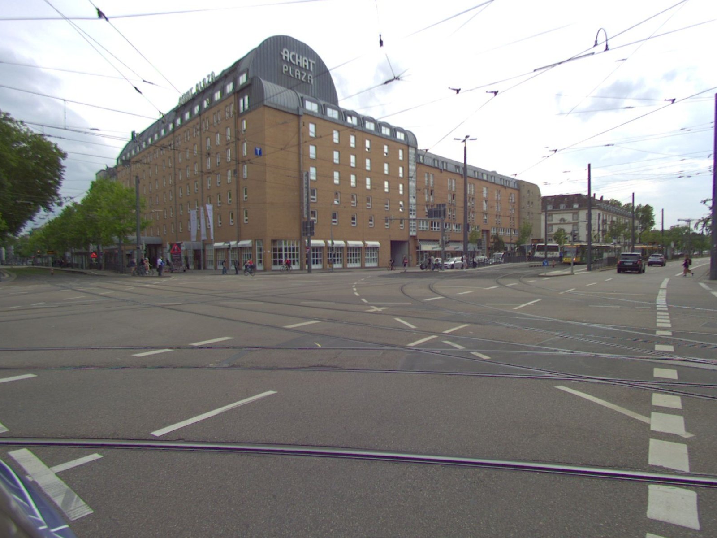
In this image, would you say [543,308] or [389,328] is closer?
[389,328]

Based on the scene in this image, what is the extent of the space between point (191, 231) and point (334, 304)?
60.7 metres

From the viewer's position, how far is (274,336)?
975cm

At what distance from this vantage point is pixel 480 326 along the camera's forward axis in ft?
33.9

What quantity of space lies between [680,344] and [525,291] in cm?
1409

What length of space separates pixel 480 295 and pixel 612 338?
10.9m

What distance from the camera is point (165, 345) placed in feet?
29.1

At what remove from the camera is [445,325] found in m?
10.7

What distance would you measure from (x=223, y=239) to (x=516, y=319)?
5613 cm

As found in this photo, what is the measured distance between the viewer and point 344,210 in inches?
2501

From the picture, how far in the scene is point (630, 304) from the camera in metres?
14.5

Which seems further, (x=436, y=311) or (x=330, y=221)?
(x=330, y=221)

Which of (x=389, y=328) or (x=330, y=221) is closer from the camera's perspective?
(x=389, y=328)

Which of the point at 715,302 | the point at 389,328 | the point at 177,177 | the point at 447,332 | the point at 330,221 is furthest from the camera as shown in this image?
the point at 177,177

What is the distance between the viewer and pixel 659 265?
55282 millimetres

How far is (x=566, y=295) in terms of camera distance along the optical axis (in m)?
18.5

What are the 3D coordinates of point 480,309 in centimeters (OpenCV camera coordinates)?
(392, 125, 1419)

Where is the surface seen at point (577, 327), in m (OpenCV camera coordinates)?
(4.98, 1.30, 9.94)

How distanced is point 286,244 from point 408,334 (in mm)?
47974

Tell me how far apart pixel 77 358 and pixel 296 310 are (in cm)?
773

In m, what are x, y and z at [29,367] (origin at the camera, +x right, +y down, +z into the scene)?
(-5.20, 1.52, 7.32)

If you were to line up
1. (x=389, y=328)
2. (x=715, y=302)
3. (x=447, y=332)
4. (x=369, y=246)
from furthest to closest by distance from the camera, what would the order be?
(x=369, y=246), (x=715, y=302), (x=389, y=328), (x=447, y=332)

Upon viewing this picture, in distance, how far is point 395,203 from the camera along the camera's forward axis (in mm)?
72219
